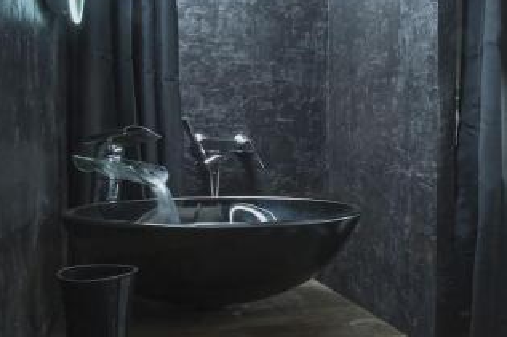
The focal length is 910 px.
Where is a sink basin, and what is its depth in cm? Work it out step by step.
Pixel: (215, 246)
Edge pixels: (74, 246), (343, 243)
Size in pixels = √((343 − 74)² + (246 − 243)²) = 269 px
Real size ≈ 36.7 cm
Depth = focal length × real size ÷ size in pixels = 910 × 36.7 ÷ 269 = 124.2 cm
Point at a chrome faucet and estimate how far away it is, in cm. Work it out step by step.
Pixel: (219, 154)
Edge pixels: (192, 147), (266, 166)
Size in pixels = √((266 − 192)² + (166 − 147)²) = 76 px
Real size ≈ 20.4 cm
Depth = focal length × real size ÷ size in pixels = 910 × 20.4 ÷ 76 = 244.3 cm
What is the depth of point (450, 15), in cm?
210.5
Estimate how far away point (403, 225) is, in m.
2.263
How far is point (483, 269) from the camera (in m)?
1.947
